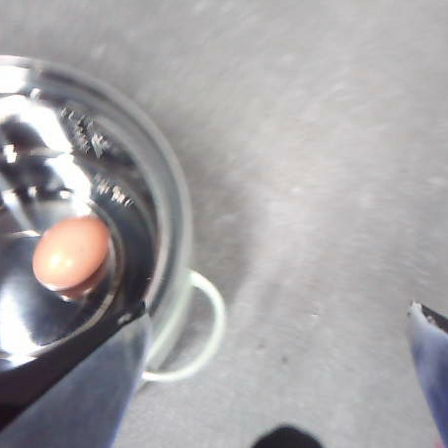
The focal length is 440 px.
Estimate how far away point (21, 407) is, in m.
0.073
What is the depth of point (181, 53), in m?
0.484
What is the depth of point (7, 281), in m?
0.361
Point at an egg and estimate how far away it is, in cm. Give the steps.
Pixel: (69, 253)
Endpoints: (48, 229), (93, 274)
Size in the image = √((93 − 48)² + (274 − 229)²) = 64 px
True size ≈ 5.2 cm
Depth = focal length × true size ÷ size in the image = 440 × 5.2 ÷ 64 = 35.8 cm
